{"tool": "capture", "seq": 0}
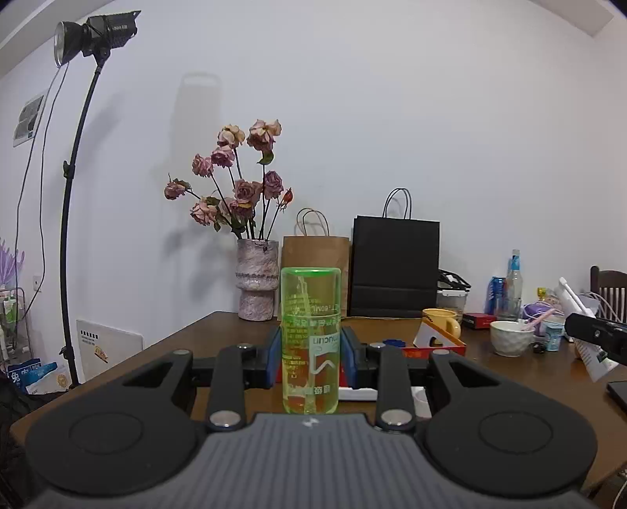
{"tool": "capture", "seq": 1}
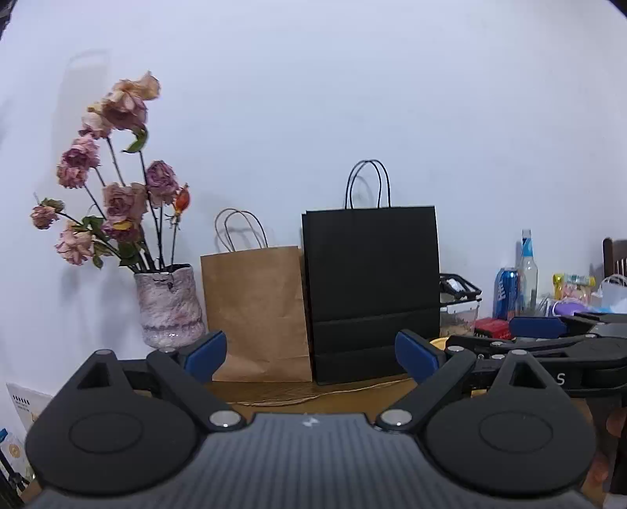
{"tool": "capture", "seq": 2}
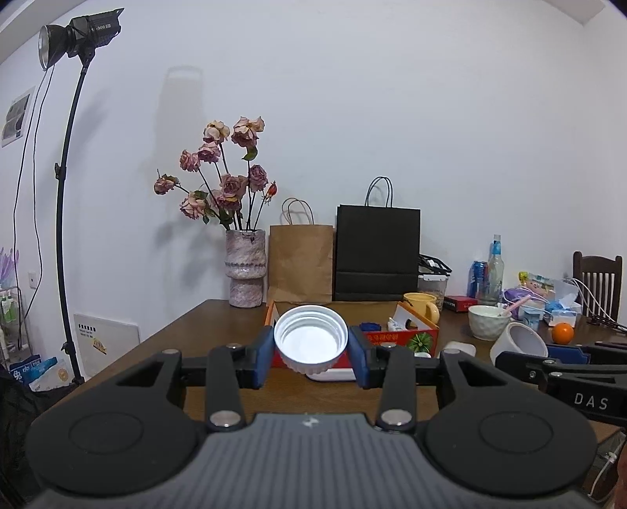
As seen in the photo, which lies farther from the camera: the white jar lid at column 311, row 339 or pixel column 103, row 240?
Pixel column 103, row 240, I'd say.
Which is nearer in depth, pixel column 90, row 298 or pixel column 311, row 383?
Pixel column 311, row 383.
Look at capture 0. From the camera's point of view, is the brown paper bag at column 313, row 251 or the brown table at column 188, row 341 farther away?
The brown paper bag is further.
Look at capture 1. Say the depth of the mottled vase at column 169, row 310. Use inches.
19.2 inches or so.
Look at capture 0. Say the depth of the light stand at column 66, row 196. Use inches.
25.2 inches from the camera.
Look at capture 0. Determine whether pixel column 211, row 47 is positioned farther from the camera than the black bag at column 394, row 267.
Yes
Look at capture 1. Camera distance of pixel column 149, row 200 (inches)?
16.2 inches or so.
